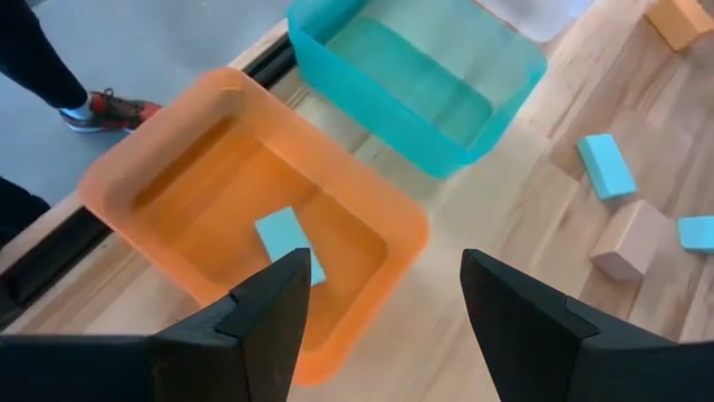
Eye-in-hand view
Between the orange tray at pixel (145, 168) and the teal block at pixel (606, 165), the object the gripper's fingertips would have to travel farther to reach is the teal block.
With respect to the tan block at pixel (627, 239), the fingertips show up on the left side of the frame.
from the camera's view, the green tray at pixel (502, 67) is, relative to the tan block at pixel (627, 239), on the left.
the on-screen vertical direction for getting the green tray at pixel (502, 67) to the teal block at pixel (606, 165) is down
